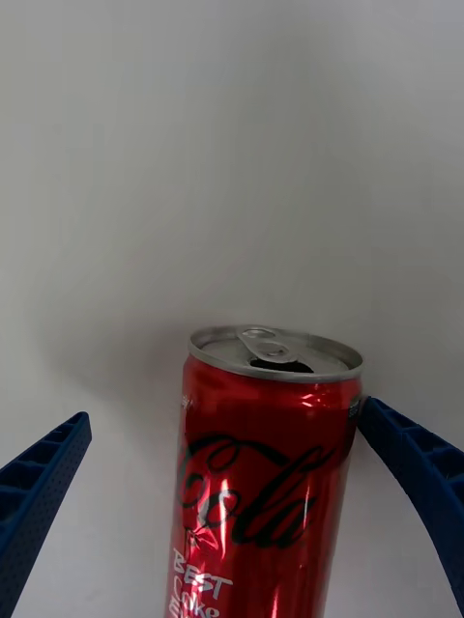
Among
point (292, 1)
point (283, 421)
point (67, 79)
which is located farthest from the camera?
point (67, 79)

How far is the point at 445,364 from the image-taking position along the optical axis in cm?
12.7

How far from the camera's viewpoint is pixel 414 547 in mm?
138

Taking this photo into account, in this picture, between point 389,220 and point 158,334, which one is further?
point 158,334

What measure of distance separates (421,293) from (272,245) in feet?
0.173

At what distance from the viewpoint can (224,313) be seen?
142 mm

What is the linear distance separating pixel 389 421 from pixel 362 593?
81mm

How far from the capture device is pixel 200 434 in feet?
0.324

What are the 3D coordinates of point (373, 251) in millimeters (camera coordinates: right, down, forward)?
(49, -20, 127)

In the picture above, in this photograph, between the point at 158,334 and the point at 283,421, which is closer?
the point at 283,421

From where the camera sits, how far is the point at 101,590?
173mm

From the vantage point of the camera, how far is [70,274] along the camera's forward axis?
0.154 metres

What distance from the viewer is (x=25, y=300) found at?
160mm

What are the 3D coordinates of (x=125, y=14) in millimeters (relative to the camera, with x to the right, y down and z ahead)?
(-37, -107, 135)

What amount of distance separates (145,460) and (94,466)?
0.025m

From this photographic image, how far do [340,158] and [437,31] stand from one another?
0.045 meters

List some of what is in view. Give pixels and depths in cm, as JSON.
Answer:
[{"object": "can", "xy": [261, 464], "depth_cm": 9.2}]

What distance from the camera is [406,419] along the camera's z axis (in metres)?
0.117
